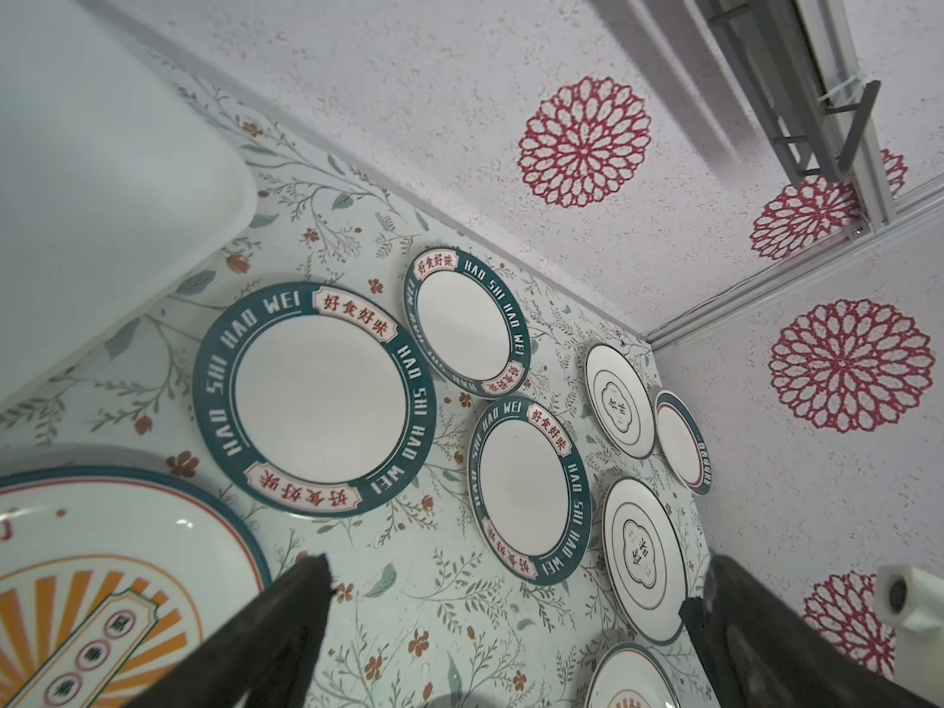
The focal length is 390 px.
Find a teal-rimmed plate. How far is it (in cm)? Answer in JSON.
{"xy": [460, 303], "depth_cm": 46.8}
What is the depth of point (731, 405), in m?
0.757
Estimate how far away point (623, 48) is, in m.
0.419
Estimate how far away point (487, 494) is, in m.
0.387
